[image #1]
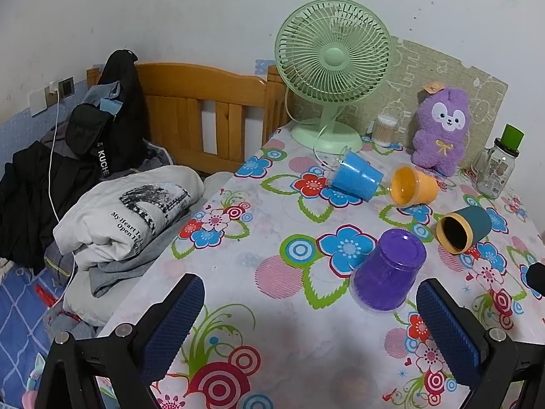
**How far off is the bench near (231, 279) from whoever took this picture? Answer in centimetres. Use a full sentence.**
Measured from the camera, the bench near (231, 279) is 27.4 centimetres away.

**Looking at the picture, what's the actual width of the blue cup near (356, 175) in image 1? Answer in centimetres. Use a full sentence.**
Width-wise, the blue cup near (356, 175) in image 1 comes in at 7.5 centimetres.

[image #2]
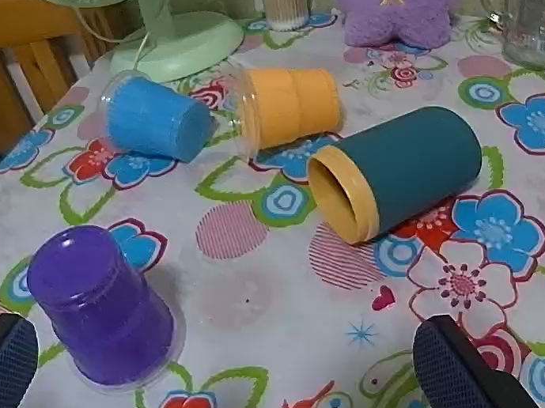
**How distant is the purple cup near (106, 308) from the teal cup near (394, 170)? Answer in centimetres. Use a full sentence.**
As the crow flies, the teal cup near (394, 170) to the purple cup near (106, 308) is 18.2 centimetres.

